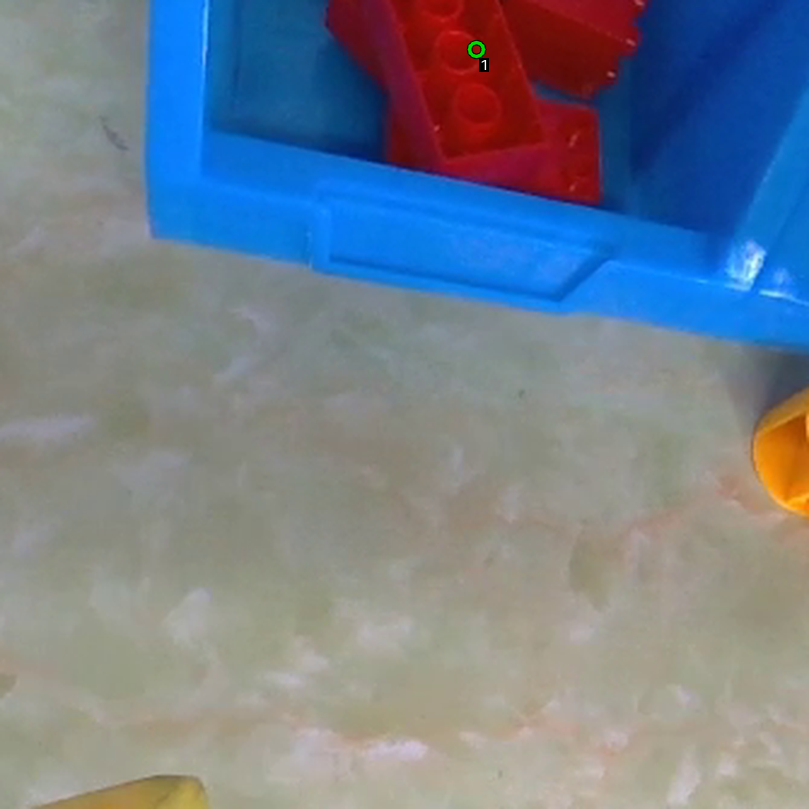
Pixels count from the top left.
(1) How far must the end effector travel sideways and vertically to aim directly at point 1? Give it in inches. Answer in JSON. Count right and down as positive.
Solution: {"right_in": -0.7, "down_in": -1.9}
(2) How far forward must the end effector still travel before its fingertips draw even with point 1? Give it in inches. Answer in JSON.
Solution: {"result_in": 7.9}
